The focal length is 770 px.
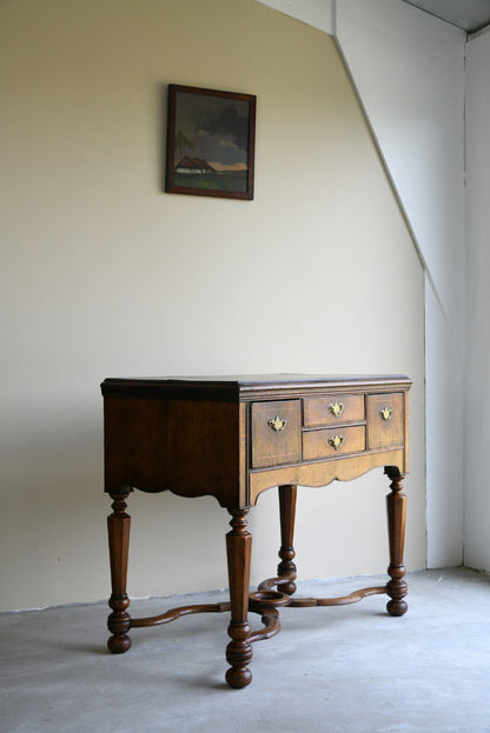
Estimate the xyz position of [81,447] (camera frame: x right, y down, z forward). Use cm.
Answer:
(-71, 35, 332)

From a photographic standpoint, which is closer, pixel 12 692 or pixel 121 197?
pixel 12 692

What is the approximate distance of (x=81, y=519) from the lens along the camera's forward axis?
331cm

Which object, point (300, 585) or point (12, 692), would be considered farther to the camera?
point (300, 585)

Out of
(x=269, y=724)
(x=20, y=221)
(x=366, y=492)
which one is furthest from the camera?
(x=366, y=492)

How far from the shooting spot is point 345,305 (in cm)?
382

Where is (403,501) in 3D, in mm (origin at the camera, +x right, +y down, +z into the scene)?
(653, 558, 3160)

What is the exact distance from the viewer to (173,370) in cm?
346

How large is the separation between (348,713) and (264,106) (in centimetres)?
267

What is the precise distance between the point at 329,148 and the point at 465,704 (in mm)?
2583

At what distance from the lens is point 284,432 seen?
2.55 meters

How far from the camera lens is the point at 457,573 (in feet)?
12.8

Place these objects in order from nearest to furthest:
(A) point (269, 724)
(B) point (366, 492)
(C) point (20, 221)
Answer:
1. (A) point (269, 724)
2. (C) point (20, 221)
3. (B) point (366, 492)

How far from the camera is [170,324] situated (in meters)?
3.47

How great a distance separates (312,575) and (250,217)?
1.76 metres

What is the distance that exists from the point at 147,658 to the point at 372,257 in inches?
87.3

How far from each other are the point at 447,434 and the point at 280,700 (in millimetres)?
2046

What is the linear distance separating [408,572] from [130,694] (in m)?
1.93

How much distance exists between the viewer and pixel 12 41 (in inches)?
126

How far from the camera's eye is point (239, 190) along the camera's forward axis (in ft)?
11.8

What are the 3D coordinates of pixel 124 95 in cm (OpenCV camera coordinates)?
(-53, -120, 339)

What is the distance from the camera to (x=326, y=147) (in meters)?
3.79
